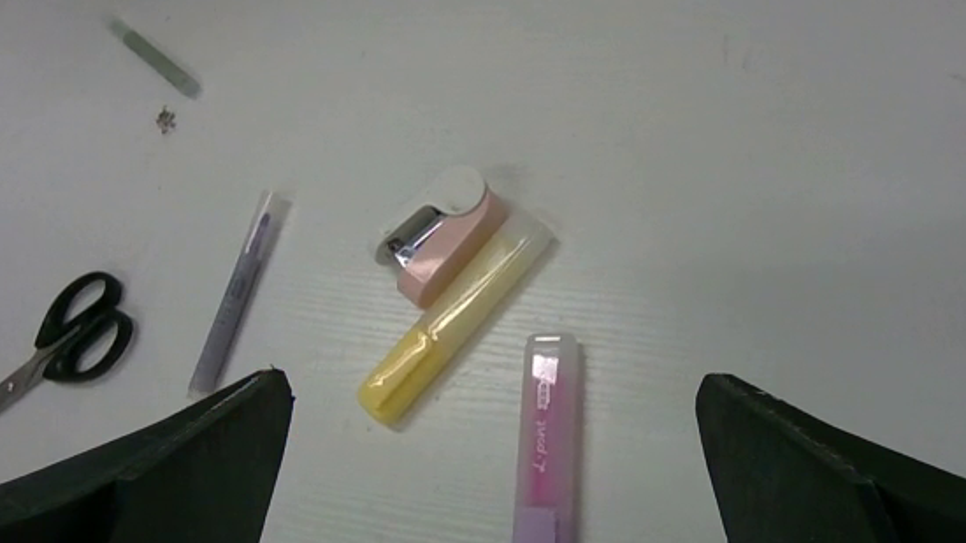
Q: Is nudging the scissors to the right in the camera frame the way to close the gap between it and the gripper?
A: Yes.
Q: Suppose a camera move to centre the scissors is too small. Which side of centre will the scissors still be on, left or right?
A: Left.
